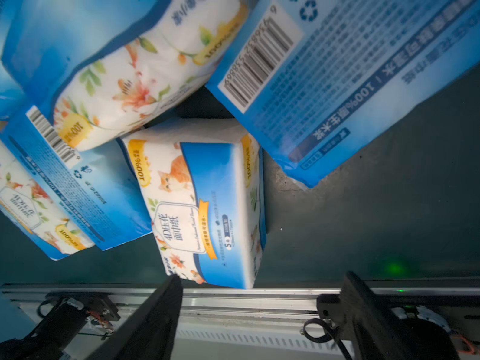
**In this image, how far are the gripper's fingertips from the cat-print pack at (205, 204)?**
About 7.1 cm

